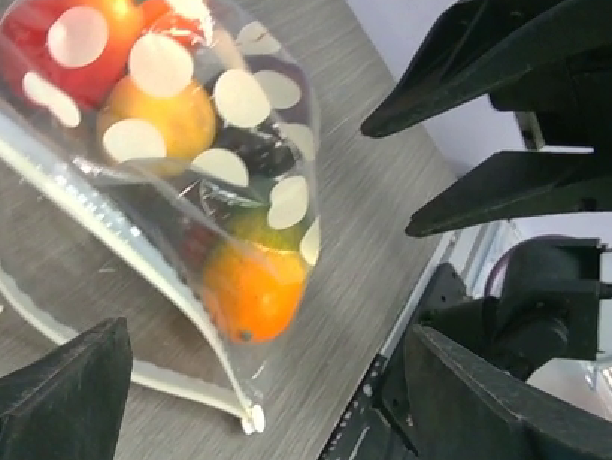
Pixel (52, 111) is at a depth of 24.6 cm.
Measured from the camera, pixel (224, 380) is 34.1 cm away.
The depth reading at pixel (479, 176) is 30.2 cm.
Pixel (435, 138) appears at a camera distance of 74.8 cm.
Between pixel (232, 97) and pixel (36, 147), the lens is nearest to pixel (36, 147).
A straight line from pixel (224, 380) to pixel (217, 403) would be 3.2 cm long.
